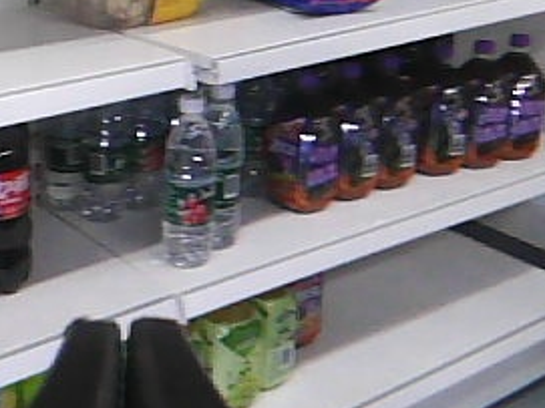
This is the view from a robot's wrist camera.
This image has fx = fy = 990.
<question>Estimate how far from the lens the spot at (17, 79) is. (in mm) A rough figure will do. Digits only.</question>
<answer>985</answer>
<question>Estimate how far from the lens the spot at (316, 123) is. (in mm) A rough figure will do. Digits only.</question>
<answer>1402</answer>
<question>Estimate how far from the lens the spot at (519, 171) is. (in mm) A rough figure will do. Digits only.</question>
<answer>1664</answer>
